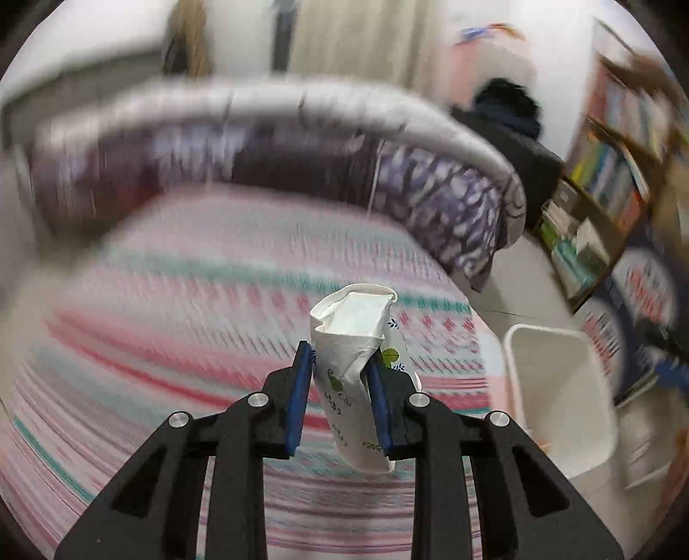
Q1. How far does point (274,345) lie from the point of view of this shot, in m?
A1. About 0.260 metres.

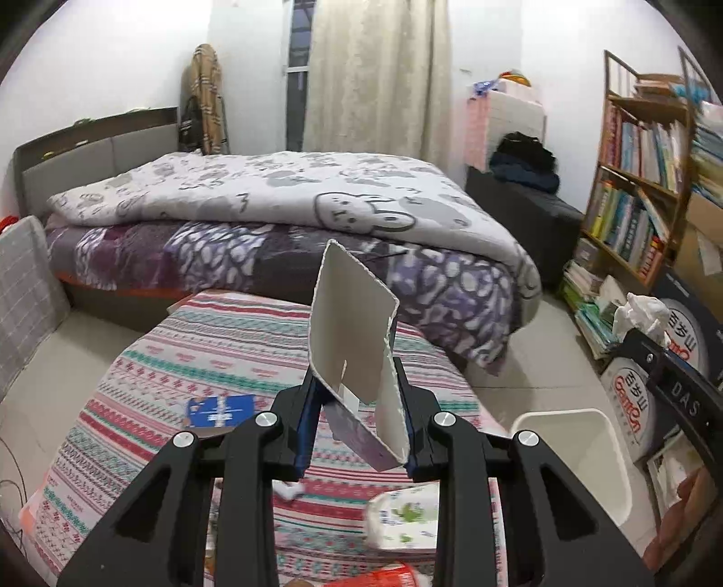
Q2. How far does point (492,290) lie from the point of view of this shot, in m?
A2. About 0.487 metres.

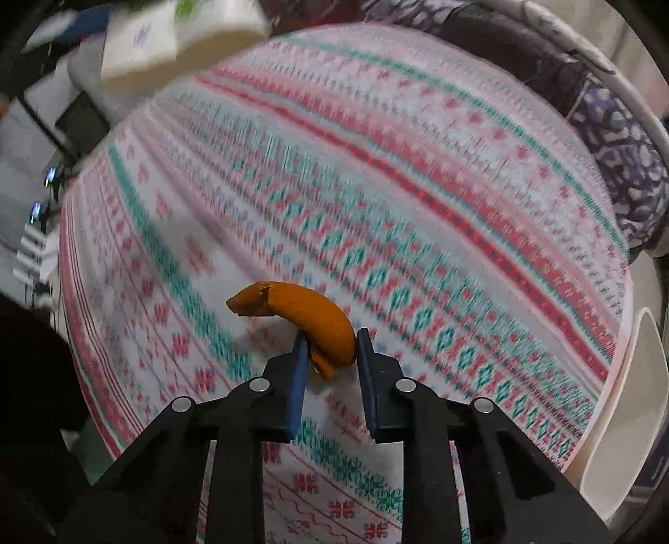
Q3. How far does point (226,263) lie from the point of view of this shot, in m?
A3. About 0.159 metres.

